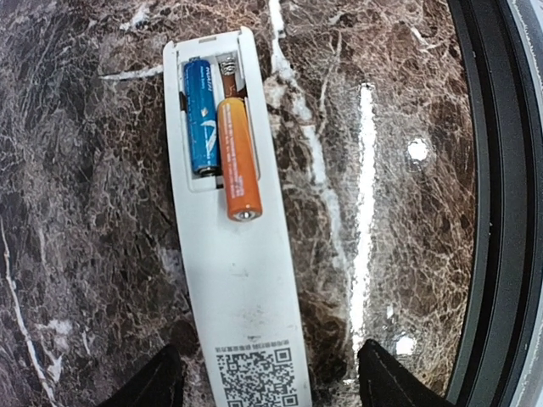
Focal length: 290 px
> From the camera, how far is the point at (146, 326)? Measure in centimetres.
11.1
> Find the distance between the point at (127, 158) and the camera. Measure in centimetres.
11.5
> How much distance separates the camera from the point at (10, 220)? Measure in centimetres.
11.5
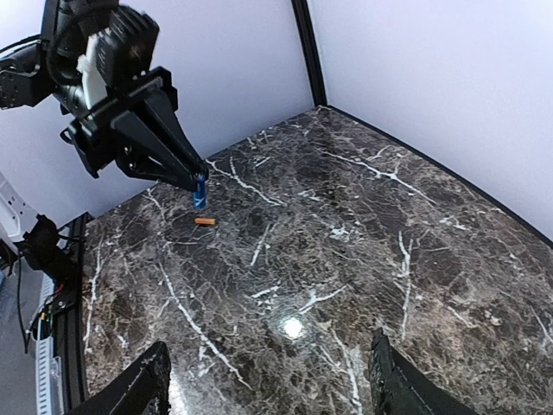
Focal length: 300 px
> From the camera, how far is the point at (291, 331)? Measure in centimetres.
35.0
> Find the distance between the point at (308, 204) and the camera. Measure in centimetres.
50.5
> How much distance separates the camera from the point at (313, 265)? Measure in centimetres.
41.4
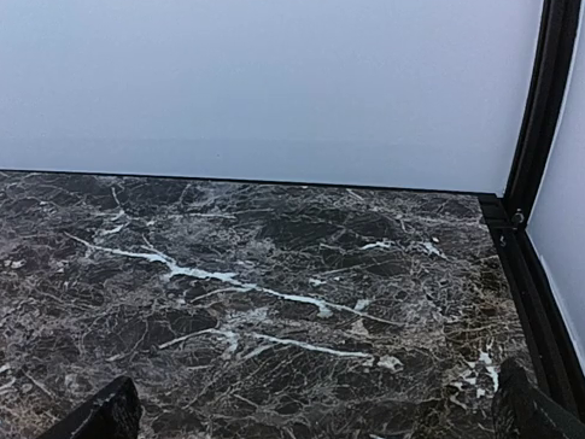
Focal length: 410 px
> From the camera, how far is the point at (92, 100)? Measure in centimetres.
46.4
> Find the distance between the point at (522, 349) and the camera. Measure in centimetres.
25.6
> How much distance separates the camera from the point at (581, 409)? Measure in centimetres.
22.9
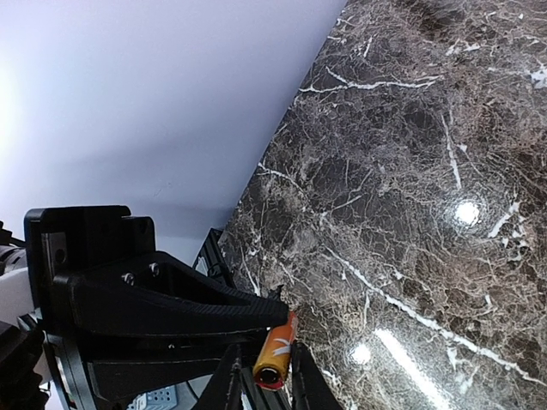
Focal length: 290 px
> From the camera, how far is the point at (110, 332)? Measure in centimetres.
8.6
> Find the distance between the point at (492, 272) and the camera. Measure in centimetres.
19.0
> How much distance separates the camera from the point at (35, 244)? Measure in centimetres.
8.7
